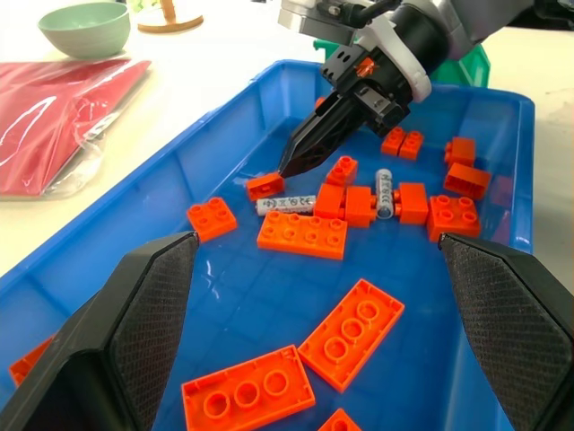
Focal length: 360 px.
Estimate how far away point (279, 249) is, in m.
0.246
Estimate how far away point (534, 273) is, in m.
0.071
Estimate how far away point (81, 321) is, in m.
0.061
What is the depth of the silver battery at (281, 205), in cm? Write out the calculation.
True size ~ 4.3 cm
Edges: (255, 207), (314, 204)
Size in pixels = sqrt((314 - 255)**2 + (207 - 204)**2) = 59 px
Distance from the camera = focal length * true size / size in pixels = 360 * 4.3 / 59 = 26.2 cm
